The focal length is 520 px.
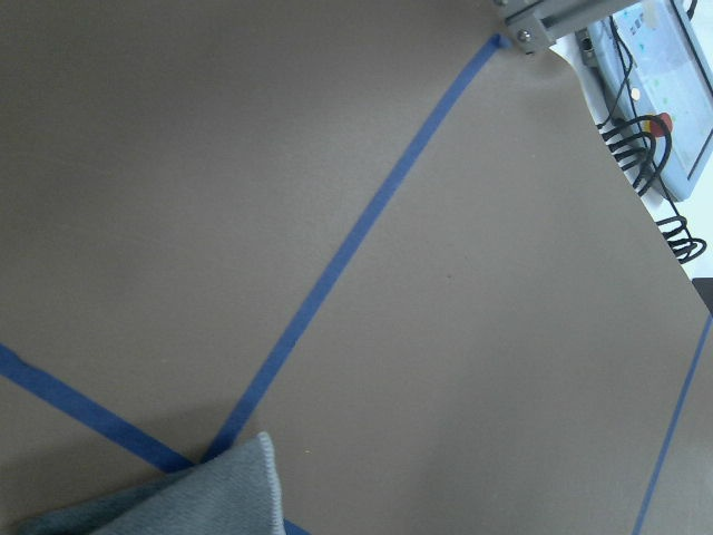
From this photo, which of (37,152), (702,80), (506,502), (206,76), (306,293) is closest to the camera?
(37,152)

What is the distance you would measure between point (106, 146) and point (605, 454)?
0.449 metres

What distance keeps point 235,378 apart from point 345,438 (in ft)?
0.261

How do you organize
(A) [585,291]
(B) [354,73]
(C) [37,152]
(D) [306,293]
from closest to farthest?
(C) [37,152] → (D) [306,293] → (B) [354,73] → (A) [585,291]

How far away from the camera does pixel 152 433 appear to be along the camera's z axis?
9.69 inches

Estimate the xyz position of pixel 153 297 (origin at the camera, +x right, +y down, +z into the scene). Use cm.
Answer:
(-9.7, 1.3, 24.8)

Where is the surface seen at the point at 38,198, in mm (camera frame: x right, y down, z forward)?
(-137, -31, 223)

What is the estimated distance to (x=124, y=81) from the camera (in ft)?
0.797

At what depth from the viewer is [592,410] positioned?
439 mm

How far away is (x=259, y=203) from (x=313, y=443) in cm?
13.8

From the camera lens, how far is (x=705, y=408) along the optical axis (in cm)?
55.0

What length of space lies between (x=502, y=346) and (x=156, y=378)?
243mm

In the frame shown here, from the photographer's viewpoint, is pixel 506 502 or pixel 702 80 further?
pixel 702 80

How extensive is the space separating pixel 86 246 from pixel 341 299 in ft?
0.450

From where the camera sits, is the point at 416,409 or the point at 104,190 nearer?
the point at 104,190

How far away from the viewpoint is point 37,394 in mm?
221

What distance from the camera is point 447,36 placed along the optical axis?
14.11 inches

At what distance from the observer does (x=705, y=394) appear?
55.0 cm

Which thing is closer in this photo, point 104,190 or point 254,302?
point 104,190

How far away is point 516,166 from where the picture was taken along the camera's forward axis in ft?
1.294

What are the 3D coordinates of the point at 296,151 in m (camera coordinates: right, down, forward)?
(-0.034, -0.067, 0.292)

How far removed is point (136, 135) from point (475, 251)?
0.230 meters

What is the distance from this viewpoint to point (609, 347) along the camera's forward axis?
0.456 meters
